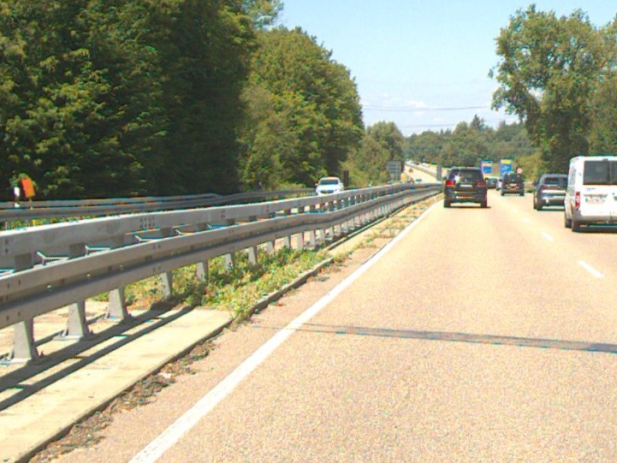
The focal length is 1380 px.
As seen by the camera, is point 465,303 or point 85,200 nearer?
point 465,303

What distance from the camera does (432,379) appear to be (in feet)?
32.8

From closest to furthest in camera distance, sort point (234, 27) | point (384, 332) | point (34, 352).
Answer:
point (34, 352)
point (384, 332)
point (234, 27)

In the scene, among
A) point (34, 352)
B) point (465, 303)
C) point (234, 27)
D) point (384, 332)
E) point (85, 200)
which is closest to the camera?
point (34, 352)

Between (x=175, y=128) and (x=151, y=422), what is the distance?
63044 millimetres

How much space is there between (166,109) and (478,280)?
52.0 m

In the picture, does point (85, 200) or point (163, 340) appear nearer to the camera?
point (163, 340)

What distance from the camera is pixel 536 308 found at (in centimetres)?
1530

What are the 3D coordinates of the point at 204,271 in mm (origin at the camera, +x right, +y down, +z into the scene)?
(-1226, 453, 17012)

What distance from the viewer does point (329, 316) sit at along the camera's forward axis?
14.6 meters

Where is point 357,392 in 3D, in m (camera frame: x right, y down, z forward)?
(0.34, 1.04, 9.54)

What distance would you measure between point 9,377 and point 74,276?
0.89 meters

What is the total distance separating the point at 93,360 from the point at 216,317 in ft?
10.2

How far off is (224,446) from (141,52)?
54.6 meters

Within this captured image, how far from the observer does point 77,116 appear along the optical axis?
210ft

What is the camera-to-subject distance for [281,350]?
11.8 m

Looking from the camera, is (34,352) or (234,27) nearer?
(34,352)

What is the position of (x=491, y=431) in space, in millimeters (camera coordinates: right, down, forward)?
(1059, 1106, 8013)

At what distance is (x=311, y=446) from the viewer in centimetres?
776

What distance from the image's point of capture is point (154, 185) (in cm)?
6653

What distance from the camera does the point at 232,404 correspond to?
30.3 ft

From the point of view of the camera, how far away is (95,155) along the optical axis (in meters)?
59.6

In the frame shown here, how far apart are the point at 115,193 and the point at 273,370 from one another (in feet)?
180
